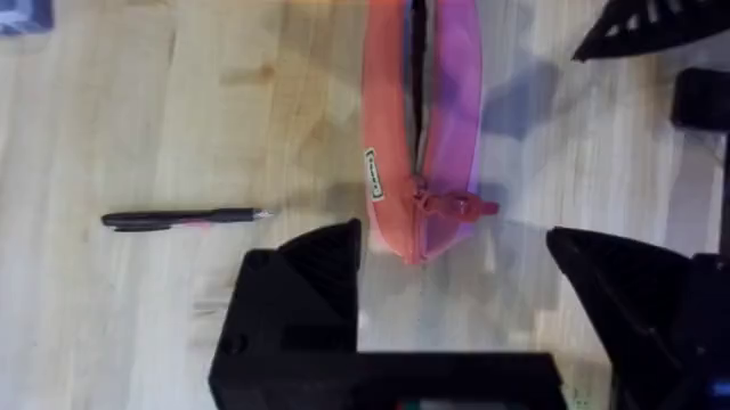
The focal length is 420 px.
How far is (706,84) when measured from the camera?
31.8cm

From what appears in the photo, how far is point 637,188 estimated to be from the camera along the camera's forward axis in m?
0.324

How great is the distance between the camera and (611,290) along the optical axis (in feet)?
0.518

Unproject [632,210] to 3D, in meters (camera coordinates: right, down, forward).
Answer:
(0.210, 0.000, 0.323)

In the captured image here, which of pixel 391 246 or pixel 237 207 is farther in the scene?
pixel 237 207

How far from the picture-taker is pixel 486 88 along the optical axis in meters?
0.336

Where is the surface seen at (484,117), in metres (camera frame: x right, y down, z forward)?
(0.099, -0.074, 0.334)

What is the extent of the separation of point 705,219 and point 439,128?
0.768 feet

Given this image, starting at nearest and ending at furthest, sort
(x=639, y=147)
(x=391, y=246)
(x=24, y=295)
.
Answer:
(x=391, y=246) < (x=639, y=147) < (x=24, y=295)

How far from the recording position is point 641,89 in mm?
328

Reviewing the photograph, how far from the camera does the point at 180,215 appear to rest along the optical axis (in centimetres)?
34.0

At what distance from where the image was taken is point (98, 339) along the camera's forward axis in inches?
13.63

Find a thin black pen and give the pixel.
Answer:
[184,216]

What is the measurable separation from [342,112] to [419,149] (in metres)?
0.109

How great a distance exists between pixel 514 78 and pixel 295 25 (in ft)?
0.608

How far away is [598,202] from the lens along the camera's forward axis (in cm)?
32.5

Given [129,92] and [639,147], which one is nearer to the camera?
[639,147]

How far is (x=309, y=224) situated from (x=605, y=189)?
0.770 ft
